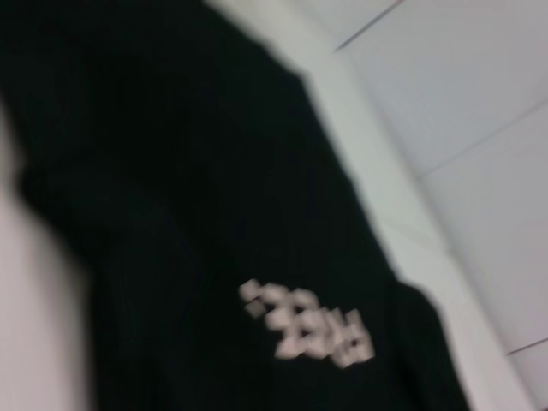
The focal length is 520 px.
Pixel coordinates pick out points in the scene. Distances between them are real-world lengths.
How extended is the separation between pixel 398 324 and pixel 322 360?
0.635 feet

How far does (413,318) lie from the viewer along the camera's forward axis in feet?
2.01

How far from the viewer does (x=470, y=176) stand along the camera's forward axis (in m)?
1.01

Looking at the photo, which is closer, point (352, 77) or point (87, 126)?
point (87, 126)

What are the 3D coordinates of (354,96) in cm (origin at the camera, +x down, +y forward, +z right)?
(-23.9, 110.6, 18.2)

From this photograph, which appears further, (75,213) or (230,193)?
(230,193)

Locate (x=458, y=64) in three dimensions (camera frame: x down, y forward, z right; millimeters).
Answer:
(-292, 1061, 384)

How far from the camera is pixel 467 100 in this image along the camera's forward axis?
3.413 ft

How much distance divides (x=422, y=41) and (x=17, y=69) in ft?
3.17

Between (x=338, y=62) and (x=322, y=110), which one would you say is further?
(x=338, y=62)

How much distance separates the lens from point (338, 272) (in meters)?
0.52

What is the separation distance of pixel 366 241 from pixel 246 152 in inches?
8.69

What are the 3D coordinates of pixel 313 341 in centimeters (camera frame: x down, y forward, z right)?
(10.4, 41.1, 3.6)

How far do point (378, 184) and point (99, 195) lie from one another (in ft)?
2.06

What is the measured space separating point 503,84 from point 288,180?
656 millimetres

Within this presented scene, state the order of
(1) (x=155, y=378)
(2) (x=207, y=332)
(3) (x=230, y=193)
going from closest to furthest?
(1) (x=155, y=378), (2) (x=207, y=332), (3) (x=230, y=193)

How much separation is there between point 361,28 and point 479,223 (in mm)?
513

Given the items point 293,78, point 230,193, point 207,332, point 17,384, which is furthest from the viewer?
point 293,78

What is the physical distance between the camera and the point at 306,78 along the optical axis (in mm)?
859

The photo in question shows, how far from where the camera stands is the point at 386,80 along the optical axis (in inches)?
45.11

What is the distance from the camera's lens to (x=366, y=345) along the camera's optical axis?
483 mm

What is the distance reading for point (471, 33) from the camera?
105.6cm

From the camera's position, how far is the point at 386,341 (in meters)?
0.52
